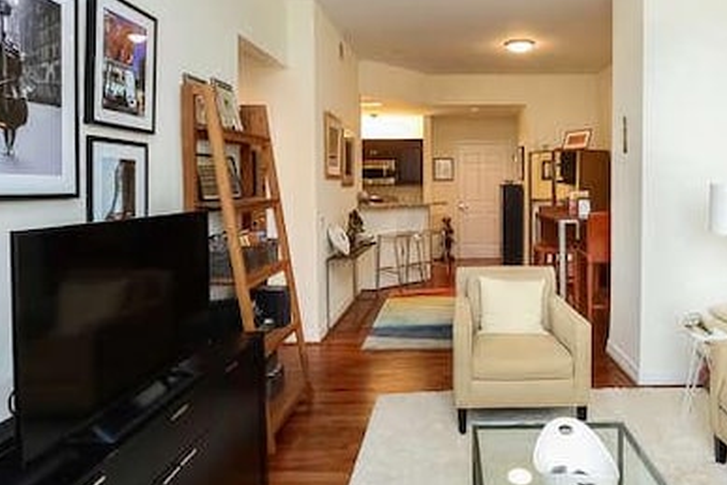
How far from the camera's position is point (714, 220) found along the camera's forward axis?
3.86m

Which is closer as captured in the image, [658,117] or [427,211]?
[658,117]

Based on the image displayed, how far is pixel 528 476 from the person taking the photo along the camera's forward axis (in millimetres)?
2448

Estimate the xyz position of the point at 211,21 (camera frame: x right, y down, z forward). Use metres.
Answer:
(-0.83, -1.21, 4.32)

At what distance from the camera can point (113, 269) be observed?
222 cm

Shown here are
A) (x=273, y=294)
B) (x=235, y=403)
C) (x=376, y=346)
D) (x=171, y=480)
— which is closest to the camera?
(x=171, y=480)

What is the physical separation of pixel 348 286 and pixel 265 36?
3.27 metres

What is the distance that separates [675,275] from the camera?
472cm

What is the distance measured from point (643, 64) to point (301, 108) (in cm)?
279

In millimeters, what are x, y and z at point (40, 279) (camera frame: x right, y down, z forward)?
(-743, 88, 1804)

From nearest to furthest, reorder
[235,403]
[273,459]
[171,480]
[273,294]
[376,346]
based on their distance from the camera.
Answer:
1. [171,480]
2. [235,403]
3. [273,459]
4. [273,294]
5. [376,346]

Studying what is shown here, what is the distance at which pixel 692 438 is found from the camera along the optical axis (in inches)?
143

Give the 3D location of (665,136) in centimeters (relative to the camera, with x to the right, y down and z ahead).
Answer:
(194, -68, 469)

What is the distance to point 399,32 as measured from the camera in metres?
7.48

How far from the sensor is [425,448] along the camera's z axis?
3.64m

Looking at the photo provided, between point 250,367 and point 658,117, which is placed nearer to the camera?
point 250,367

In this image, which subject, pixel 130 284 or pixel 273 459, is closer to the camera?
pixel 130 284

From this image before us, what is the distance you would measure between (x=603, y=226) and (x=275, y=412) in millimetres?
3665

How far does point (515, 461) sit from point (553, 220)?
4735 mm

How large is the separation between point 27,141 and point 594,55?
7.49 meters

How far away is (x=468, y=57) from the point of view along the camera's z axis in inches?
351

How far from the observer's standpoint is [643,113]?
4716 mm

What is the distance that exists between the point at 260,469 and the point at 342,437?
2.63 feet
